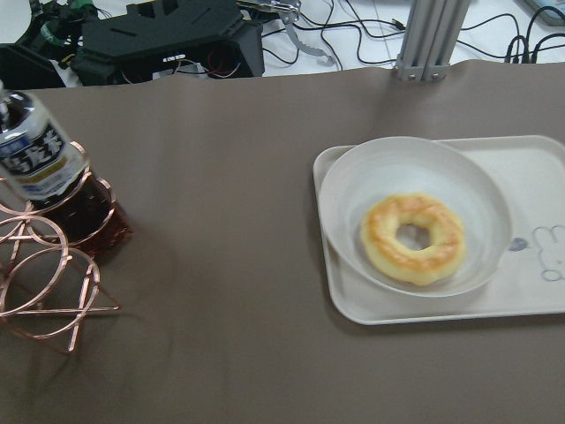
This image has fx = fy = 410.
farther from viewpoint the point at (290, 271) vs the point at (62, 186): The point at (290, 271).
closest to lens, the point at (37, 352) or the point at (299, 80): The point at (37, 352).
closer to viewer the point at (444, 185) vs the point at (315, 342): The point at (315, 342).
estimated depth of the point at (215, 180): 0.497 meters.
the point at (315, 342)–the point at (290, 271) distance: 0.077 meters.
